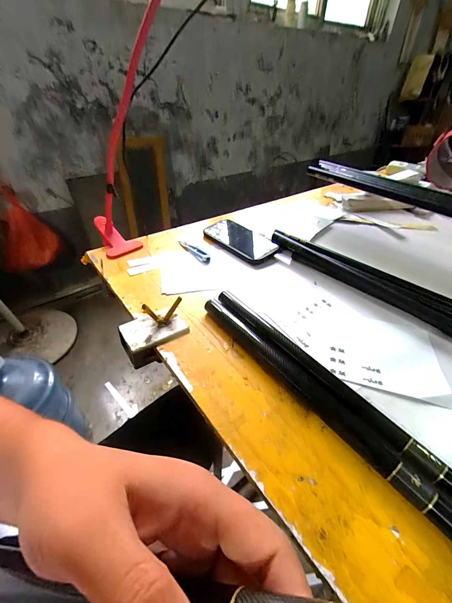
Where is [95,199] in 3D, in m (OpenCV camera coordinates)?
(-0.633, -0.493, 1.312)

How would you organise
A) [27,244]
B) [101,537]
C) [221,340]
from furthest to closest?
[27,244] → [221,340] → [101,537]

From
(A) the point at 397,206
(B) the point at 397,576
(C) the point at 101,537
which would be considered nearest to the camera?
(C) the point at 101,537

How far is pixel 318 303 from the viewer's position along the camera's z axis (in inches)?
17.24

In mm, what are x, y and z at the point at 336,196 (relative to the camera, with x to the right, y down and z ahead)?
(311, -298, 764)

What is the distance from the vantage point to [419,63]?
1.88 m

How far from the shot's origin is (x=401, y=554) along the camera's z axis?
211 millimetres

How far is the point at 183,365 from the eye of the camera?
13.08 inches

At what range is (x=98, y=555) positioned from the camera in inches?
3.47

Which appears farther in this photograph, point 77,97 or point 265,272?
point 77,97

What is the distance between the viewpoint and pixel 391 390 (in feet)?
1.05

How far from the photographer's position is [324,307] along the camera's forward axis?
42.9 cm

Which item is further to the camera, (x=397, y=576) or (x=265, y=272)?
(x=265, y=272)

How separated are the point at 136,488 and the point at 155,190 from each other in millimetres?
1709

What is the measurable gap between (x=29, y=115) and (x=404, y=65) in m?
2.33

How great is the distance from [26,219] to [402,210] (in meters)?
1.43

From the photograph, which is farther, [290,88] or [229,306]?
[290,88]

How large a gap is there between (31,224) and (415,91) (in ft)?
8.86

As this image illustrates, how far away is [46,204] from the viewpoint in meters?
1.24

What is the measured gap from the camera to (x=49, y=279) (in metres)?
1.36

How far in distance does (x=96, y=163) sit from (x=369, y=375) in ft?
4.70

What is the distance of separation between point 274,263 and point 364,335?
214mm

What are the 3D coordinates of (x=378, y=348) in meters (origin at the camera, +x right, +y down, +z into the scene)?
(0.207, 0.063, 0.366)
